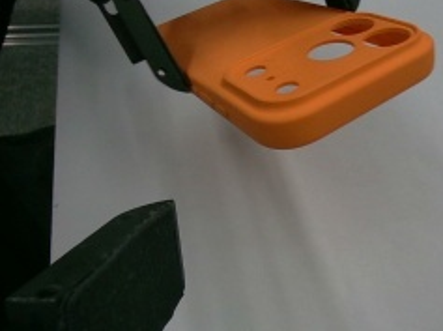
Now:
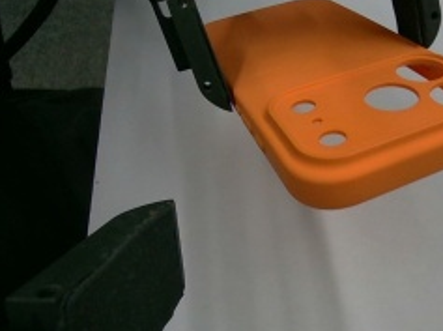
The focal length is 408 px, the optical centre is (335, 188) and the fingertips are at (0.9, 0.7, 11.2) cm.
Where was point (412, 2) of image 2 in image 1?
out of view
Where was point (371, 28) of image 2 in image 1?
[301, 6]
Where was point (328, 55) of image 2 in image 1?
[267, 31]
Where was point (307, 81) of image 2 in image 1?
[254, 52]
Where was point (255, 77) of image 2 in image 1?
[205, 60]
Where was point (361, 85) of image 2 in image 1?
[302, 46]
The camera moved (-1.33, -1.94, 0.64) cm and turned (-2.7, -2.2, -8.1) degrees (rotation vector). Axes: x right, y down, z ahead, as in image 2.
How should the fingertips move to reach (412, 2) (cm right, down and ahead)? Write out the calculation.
Match in image 1: out of view, so can't triangulate
Estimated depth ≈ 15.8 cm
Right of the camera = (x − centre x) × depth ÷ focal length = (412 − 335) × 15.8 ÷ 408 = 3.0 cm
Down from the camera = (y − centre y) × depth ÷ focal length = (2 − 188) × 15.8 ÷ 408 = -7.2 cm
Offset = (right, down, depth) − fingertips = (3.0, -7.2, 15.8) − (0.9, 0.7, 11.2) = (2.1, -7.9, 4.6) cm
Between the fingers? no
